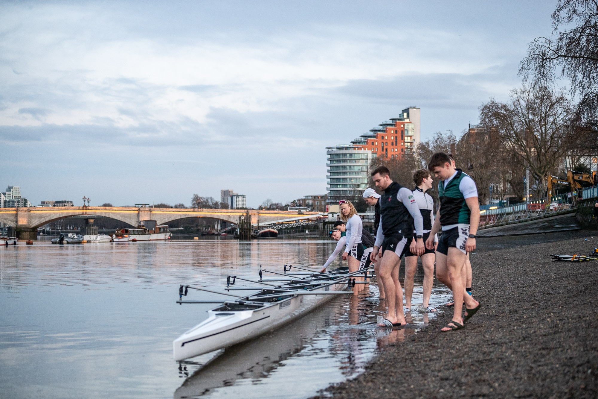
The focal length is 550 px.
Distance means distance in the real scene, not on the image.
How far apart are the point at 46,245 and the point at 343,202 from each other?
58026mm

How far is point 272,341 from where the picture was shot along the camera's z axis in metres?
7.35

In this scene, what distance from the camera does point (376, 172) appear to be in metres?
7.26

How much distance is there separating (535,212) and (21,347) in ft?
150

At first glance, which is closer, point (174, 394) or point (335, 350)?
point (174, 394)

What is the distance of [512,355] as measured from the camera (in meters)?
5.09

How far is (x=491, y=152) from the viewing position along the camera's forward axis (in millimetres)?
48188

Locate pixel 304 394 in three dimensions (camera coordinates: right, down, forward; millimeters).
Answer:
(54, 1796, 5016)

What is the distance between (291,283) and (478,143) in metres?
47.3

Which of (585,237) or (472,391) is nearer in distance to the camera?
(472,391)

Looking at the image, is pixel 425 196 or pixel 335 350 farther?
pixel 425 196

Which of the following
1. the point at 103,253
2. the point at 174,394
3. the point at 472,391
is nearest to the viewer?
the point at 472,391

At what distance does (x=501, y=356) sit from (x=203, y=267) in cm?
1824

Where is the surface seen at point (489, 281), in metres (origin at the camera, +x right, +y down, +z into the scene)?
(4.37, 1.89, 12.55)

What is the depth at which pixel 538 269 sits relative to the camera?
1352 cm

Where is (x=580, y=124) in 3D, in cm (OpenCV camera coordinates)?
(1212, -323, 2345)

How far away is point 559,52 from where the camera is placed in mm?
22141

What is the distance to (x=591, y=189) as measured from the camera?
34969 mm

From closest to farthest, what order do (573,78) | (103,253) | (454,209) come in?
1. (454,209)
2. (573,78)
3. (103,253)

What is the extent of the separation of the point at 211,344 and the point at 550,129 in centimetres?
4914

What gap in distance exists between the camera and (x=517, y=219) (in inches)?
1783

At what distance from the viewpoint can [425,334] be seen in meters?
6.84

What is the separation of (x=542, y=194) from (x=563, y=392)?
50.8 m
